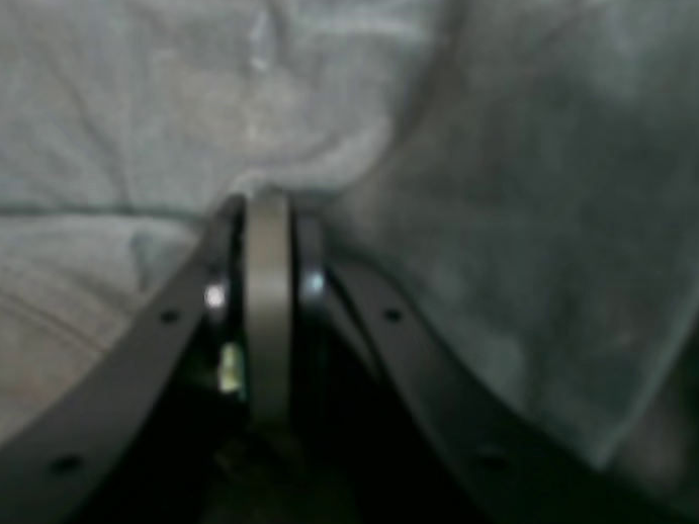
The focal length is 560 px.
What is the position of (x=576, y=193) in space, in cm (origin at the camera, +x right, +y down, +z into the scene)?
(4.2, -1.3, 11.0)

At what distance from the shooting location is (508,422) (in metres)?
0.065

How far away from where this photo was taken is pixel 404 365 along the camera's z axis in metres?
0.075

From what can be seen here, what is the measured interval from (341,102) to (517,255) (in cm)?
4.8

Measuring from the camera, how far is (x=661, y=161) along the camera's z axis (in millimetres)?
108

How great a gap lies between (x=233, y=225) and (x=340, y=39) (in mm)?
48

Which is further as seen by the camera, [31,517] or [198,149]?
[198,149]

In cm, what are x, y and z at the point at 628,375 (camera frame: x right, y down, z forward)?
(4.8, 2.0, 10.3)

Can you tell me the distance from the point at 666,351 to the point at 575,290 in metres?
0.018

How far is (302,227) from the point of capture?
104mm

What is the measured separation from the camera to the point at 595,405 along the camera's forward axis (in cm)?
10.3

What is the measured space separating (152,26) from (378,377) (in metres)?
0.098

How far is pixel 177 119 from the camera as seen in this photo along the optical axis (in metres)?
0.123

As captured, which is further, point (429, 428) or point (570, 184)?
point (570, 184)

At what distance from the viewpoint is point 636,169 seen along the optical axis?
0.109m

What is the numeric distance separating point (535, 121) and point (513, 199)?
0.016 meters

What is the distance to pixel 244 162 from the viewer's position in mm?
121

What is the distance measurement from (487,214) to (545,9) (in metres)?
0.043

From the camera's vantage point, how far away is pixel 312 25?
121 mm

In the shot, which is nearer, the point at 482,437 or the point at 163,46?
the point at 482,437

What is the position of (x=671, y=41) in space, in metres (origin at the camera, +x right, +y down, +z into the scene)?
(0.060, -0.041, 0.112)
